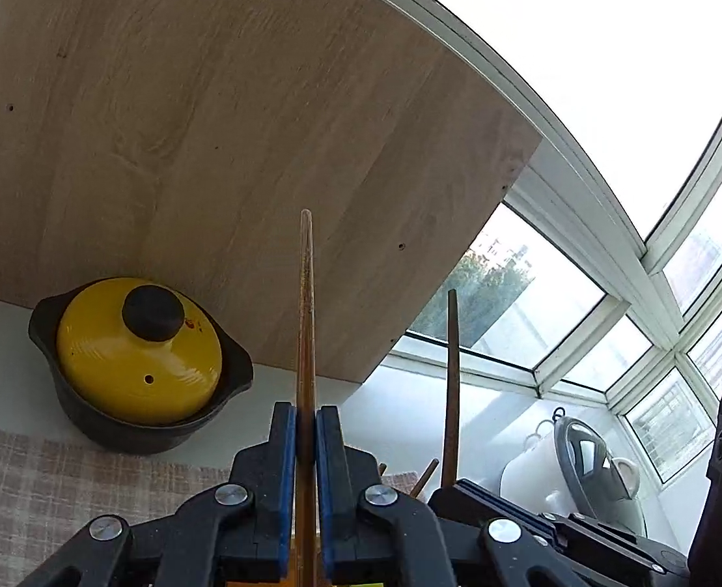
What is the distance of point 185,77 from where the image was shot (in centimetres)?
26.3

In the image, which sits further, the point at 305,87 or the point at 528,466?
the point at 528,466

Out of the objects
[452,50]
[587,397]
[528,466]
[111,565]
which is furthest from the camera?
[587,397]

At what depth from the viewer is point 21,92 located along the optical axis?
205 mm

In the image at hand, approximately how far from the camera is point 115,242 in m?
0.32

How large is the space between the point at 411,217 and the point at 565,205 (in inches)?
10.80

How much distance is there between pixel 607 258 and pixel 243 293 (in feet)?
2.13

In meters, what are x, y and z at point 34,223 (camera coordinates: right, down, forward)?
(-0.294, -0.070, 0.273)

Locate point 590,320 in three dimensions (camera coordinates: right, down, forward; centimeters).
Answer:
(58.1, 5.8, 88.9)

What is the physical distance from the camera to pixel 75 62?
215 mm

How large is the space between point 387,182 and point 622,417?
1588 mm

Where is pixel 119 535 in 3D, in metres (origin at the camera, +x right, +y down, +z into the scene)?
(-0.044, 0.045, 0.055)

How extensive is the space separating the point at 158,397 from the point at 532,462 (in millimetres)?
481

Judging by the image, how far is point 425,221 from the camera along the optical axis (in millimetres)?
434

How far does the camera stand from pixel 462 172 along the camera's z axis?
1.351ft

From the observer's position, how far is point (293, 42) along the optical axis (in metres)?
0.28

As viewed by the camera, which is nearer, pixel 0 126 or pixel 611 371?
pixel 0 126

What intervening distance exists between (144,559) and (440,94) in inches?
15.71

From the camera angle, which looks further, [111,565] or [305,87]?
[305,87]

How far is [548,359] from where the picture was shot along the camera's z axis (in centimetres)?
95.5

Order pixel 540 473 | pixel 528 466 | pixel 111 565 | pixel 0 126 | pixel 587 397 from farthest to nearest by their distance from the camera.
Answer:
pixel 587 397 → pixel 528 466 → pixel 540 473 → pixel 0 126 → pixel 111 565

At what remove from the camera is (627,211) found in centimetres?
71.8

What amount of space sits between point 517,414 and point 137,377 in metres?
0.77
